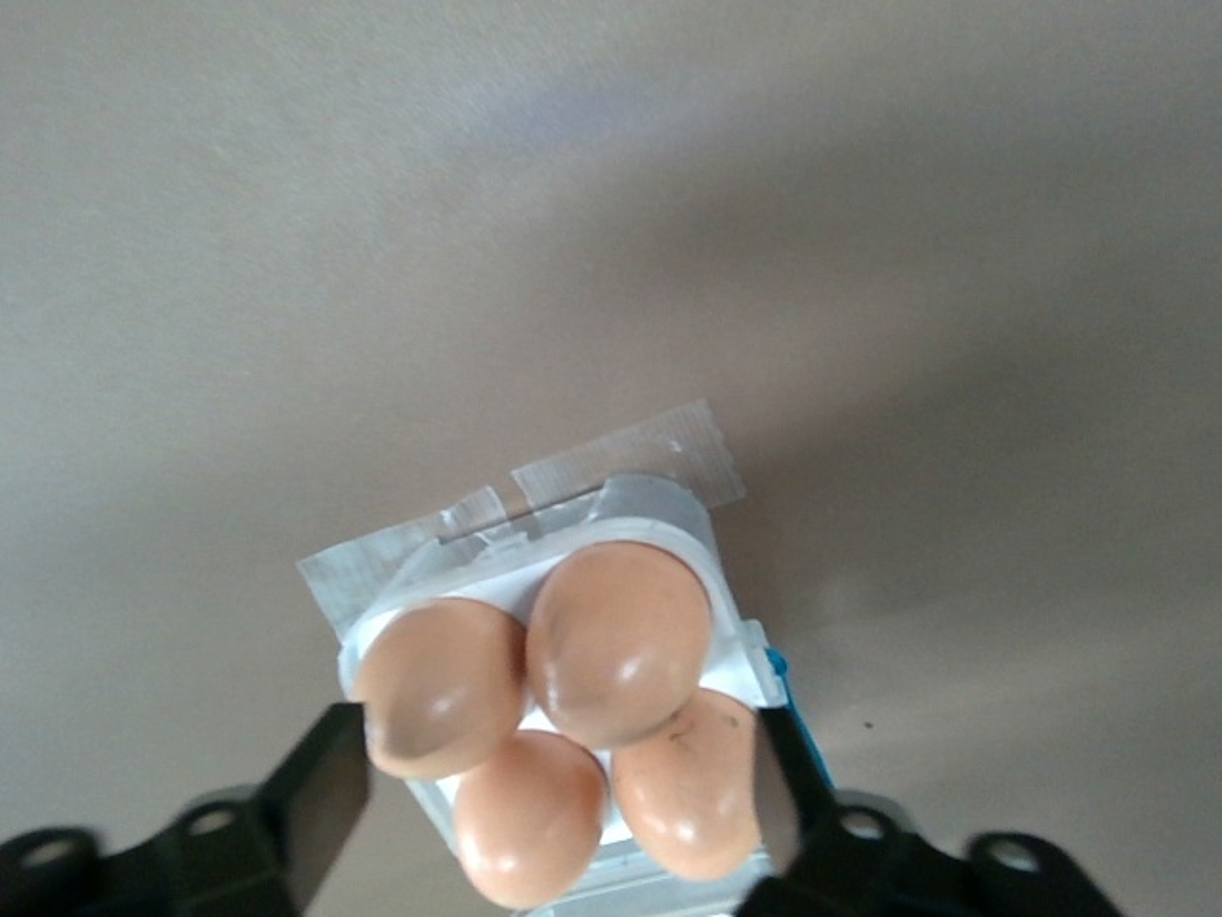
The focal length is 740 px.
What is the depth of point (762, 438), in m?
0.196
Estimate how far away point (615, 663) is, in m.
0.158
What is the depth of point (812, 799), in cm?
11.6
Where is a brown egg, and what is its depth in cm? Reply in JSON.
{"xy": [440, 686], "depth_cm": 16.9}
